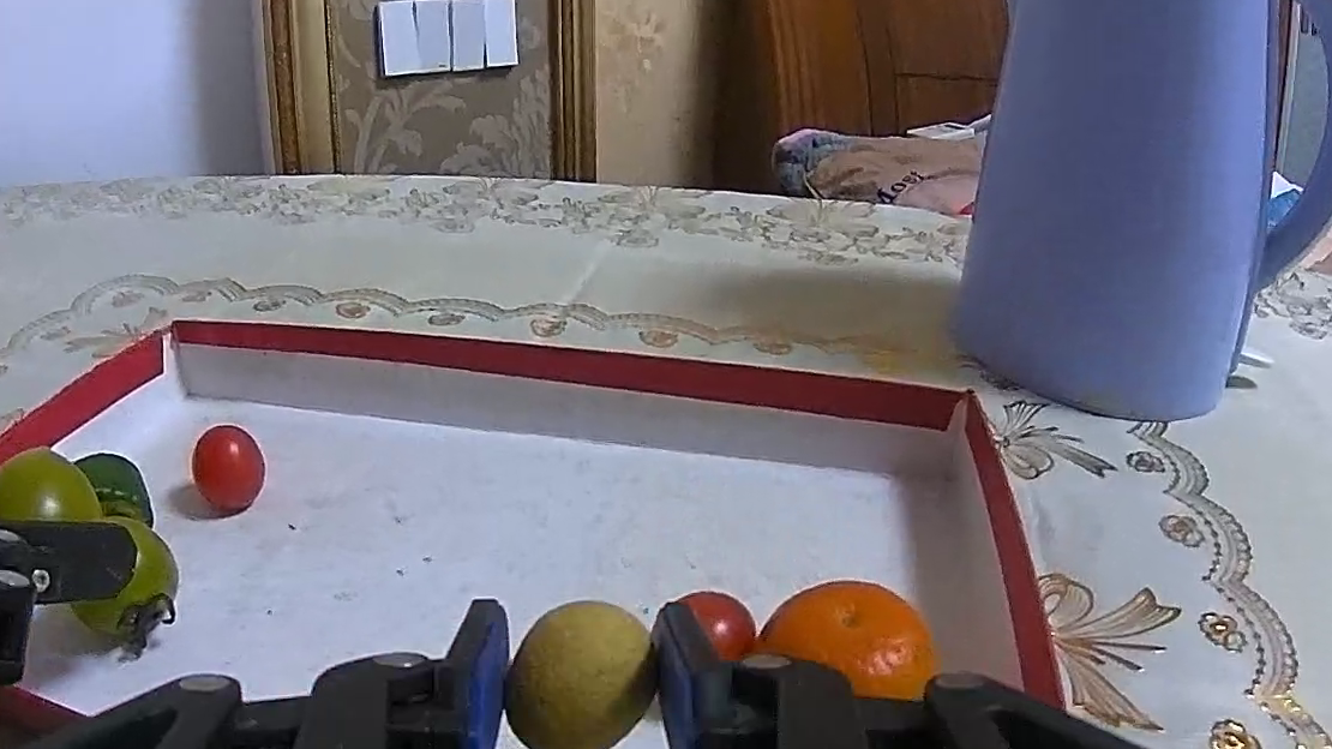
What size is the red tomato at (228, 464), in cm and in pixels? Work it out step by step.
Actual span ≈ 2.9 cm
Endpoints: (228, 425), (228, 513)
Span in pixels = 513 - 425 = 88 px
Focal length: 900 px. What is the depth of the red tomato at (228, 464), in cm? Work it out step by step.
Distance = focal length * actual span / span in pixels = 900 * 2.9 / 88 = 29.7 cm
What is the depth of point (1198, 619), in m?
0.223
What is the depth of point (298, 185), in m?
0.685
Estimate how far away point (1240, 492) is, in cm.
28.1
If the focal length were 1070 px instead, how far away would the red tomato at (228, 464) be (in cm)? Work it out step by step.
Distance = focal length * actual span / span in pixels = 1070 * 2.9 / 88 = 35.3 cm
